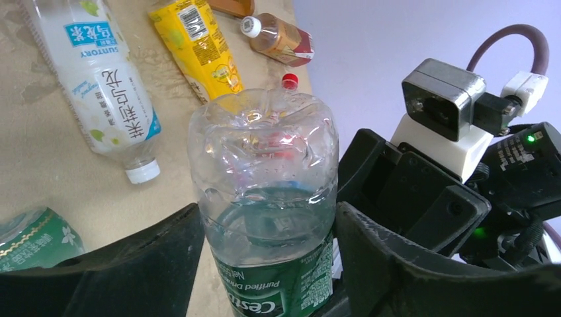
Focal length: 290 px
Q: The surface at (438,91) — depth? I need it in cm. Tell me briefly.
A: In camera coordinates, the surface at (438,91) has a depth of 16.2 cm.
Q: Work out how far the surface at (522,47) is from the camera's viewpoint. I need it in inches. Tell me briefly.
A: Looking through the camera, the surface at (522,47) is about 20.7 in away.
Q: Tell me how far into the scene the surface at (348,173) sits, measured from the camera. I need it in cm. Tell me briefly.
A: The z-distance from the camera to the surface at (348,173) is 21.0 cm.
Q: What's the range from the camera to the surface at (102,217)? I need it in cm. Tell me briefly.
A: The estimated depth of the surface at (102,217) from the camera is 27.5 cm.
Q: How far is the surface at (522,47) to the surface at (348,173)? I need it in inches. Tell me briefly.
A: The distance from the surface at (522,47) to the surface at (348,173) is 21.9 in.
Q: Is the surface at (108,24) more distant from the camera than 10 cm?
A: Yes.
